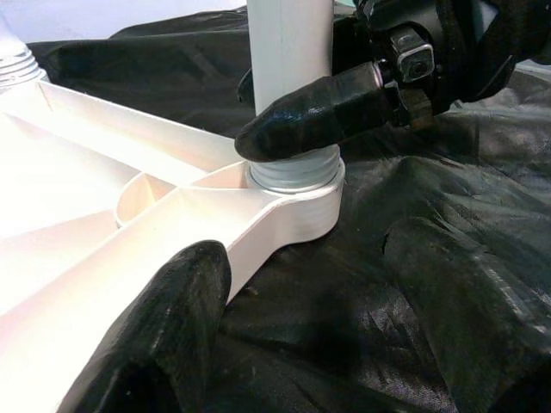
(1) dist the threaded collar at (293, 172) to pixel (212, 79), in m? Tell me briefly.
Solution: The distance from the threaded collar at (293, 172) to pixel (212, 79) is 0.246 m.
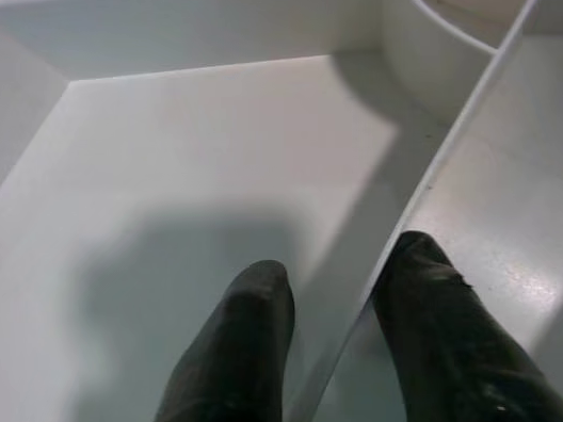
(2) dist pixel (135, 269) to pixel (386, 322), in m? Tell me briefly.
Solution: The distance from pixel (135, 269) to pixel (386, 322) is 0.086 m.
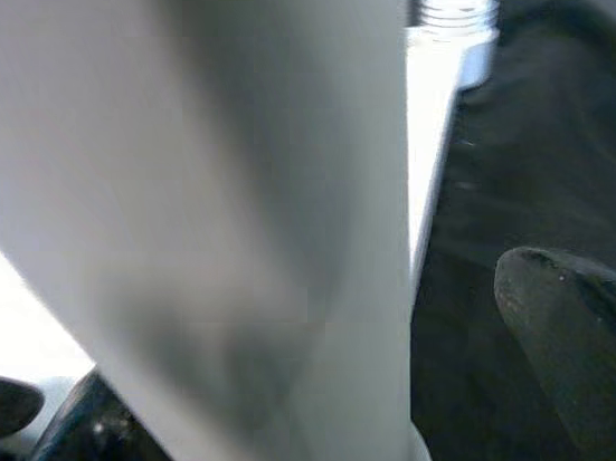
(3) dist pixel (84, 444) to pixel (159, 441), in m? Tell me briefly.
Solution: The distance from pixel (84, 444) to pixel (159, 441) is 0.016 m.
